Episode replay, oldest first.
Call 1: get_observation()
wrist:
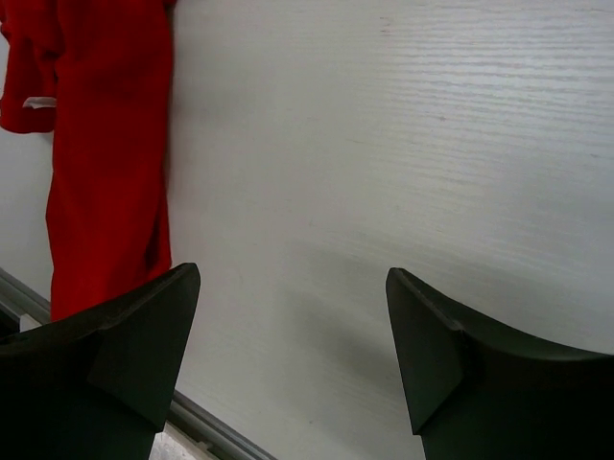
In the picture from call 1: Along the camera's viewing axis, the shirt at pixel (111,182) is 28.8 cm out.
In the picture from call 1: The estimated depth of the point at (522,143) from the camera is 17.3 cm.
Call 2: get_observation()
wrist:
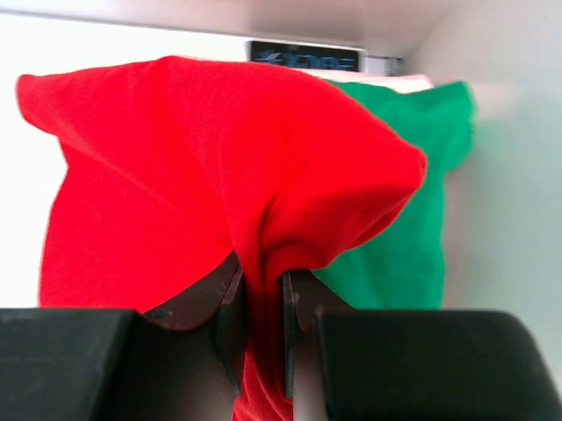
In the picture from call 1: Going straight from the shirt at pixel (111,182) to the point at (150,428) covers 23.0 cm.
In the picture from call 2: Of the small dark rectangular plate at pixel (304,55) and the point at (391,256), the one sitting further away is the small dark rectangular plate at pixel (304,55).
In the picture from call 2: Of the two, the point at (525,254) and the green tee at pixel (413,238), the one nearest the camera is the point at (525,254).
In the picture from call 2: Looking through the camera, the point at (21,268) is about 30.1 cm away.
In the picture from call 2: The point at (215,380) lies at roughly 6.6 cm from the camera.
